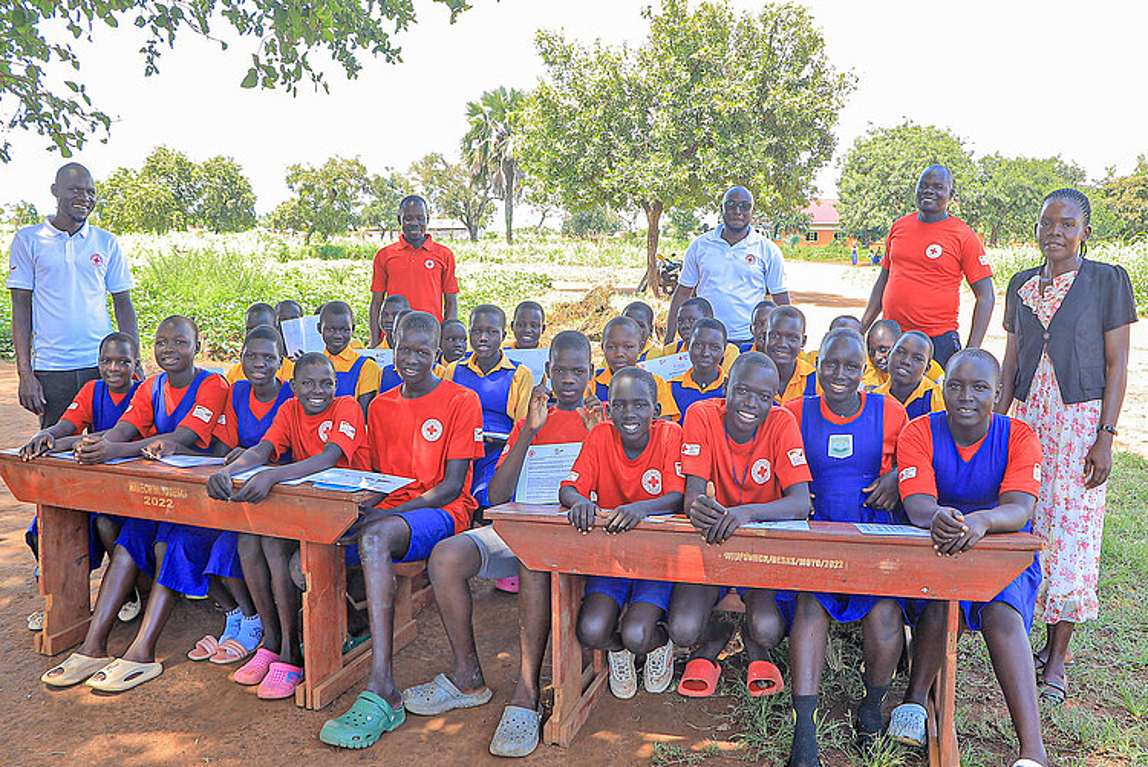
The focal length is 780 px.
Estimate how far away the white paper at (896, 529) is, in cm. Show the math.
Edges: (857, 529), (929, 532)
Physical span ≈ 24.3 cm
Span in pixels = sqrt((929 - 857)^2 + (532 - 529)^2) = 72 px
Distance from the camera = focal length * physical span / span in pixels = 780 * 24.3 / 72 = 263.2 cm
